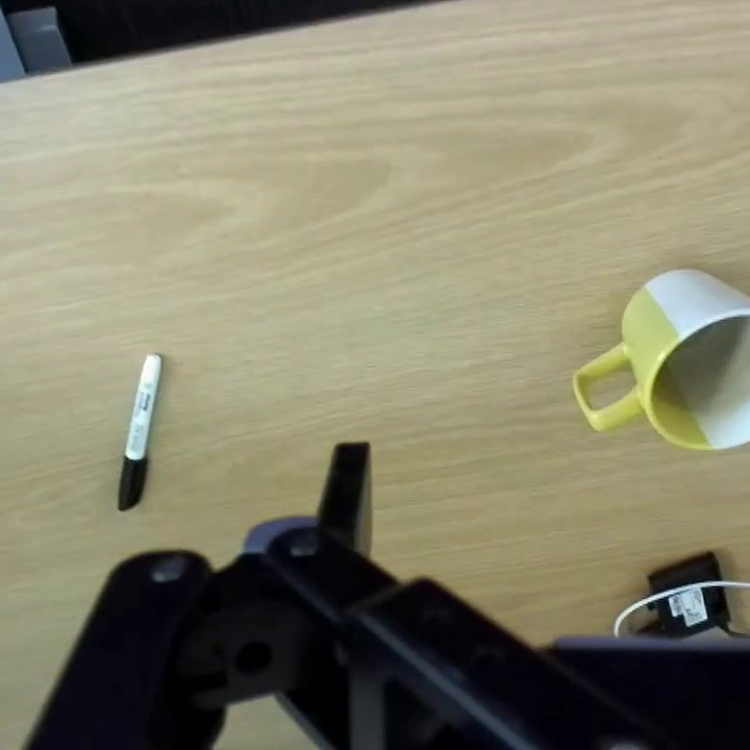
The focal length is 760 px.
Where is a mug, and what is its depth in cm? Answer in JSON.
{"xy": [716, 352], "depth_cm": 54.1}
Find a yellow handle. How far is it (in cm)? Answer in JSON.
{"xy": [604, 418], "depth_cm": 48.1}
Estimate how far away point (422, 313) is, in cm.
52.8
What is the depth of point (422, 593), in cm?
9.6
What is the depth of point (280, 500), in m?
0.600
